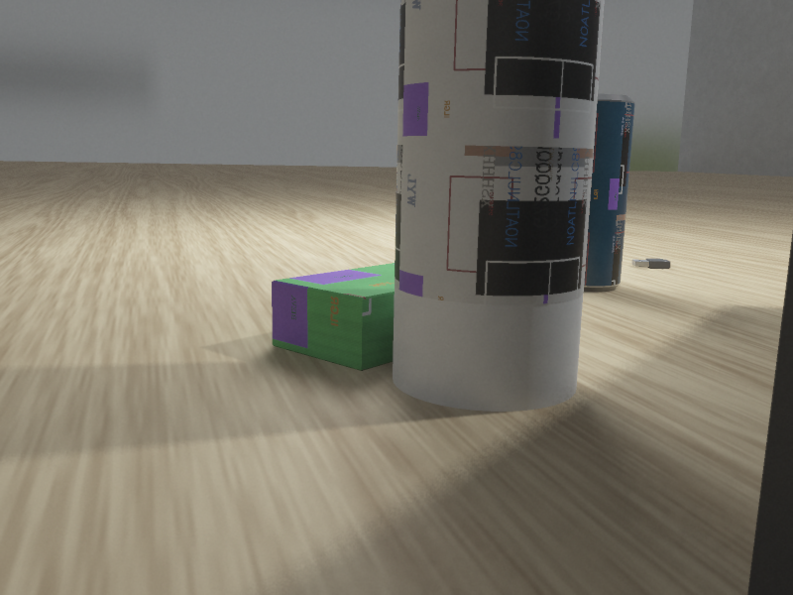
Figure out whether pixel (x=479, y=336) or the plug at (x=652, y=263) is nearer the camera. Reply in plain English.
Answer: Of pixel (x=479, y=336) and the plug at (x=652, y=263), the one nearer the lens is pixel (x=479, y=336).
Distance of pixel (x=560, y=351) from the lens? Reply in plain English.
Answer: Pixel (x=560, y=351) is at a depth of 27.8 cm.
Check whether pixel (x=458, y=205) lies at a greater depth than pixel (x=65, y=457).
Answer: yes
